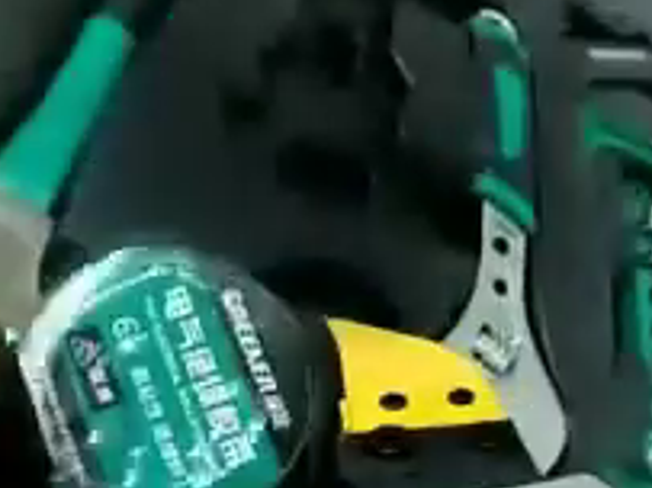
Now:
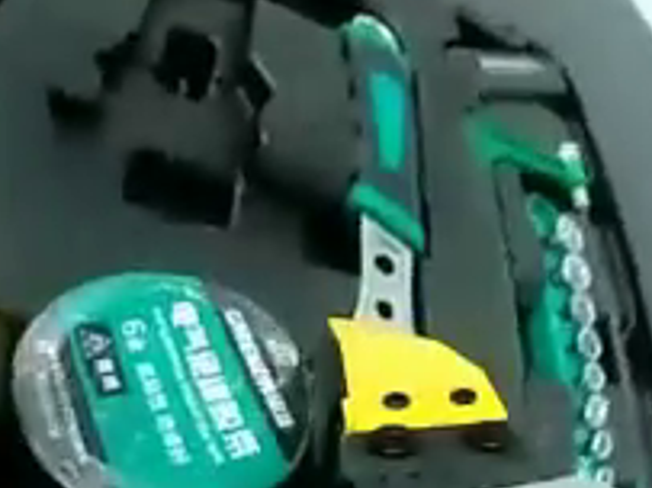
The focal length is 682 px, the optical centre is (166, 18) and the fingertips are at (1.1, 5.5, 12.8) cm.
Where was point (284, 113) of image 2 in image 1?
[418, 106]
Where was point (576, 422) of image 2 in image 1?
out of view
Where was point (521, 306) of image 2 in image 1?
[616, 288]
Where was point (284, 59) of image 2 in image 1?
[419, 54]
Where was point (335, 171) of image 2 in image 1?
[461, 159]
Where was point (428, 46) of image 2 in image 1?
[544, 37]
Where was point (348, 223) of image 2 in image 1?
[472, 208]
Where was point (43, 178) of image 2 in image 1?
[218, 171]
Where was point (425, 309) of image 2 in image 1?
[535, 289]
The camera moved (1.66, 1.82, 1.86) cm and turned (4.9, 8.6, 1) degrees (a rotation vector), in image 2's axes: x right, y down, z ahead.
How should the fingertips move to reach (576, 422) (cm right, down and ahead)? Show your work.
Match in image 1: out of view, so can't triangulate
Estimated depth: about 15.5 cm
Right of the camera: about 12.7 cm
Down from the camera: about 12.5 cm
Offset = (right, down, depth) - fingertips = (12.7, 12.5, 15.5) - (1.1, 5.5, 12.8) = (11.6, 7.0, 2.7) cm
Between the fingers? no
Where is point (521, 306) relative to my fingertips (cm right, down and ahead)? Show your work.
Match in image 1: (616, 288)
Lens distortion: too large to triangulate
Estimated depth: about 19.6 cm
Right of the camera: about 12.2 cm
Down from the camera: about 9.9 cm
Offset = (right, down, depth) - fingertips = (12.2, 9.9, 19.6) - (1.1, 5.5, 12.8) = (11.1, 4.4, 6.8) cm
Between the fingers? no
